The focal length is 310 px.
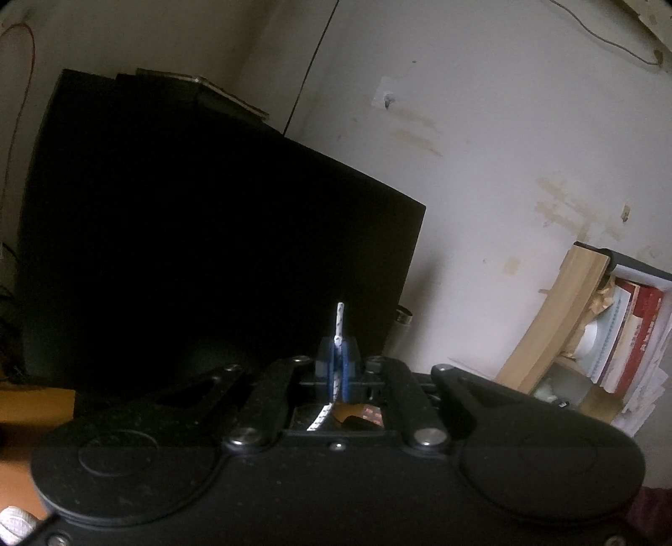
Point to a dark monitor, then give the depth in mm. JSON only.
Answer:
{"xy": [209, 251], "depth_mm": 305}

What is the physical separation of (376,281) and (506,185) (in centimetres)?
40.0

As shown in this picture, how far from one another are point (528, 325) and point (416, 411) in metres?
0.734

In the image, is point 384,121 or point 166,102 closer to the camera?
point 166,102

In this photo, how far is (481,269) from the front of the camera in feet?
2.171

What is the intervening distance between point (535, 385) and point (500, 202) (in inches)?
15.84

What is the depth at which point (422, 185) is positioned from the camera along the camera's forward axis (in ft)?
2.140

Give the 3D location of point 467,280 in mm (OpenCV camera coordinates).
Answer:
(293, 15, 672)

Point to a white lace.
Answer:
[340, 316]

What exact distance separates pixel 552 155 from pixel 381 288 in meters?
0.521

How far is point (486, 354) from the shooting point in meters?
0.687

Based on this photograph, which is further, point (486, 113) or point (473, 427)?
point (486, 113)

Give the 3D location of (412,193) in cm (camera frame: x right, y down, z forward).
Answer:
(16.3, -17.6, 66.1)

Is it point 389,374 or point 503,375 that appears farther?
point 503,375

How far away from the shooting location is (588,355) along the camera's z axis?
503mm

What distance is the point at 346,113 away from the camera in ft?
2.139

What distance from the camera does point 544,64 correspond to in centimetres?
50.8

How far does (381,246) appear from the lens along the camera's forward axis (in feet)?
1.511

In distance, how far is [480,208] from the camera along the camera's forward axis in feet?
2.084
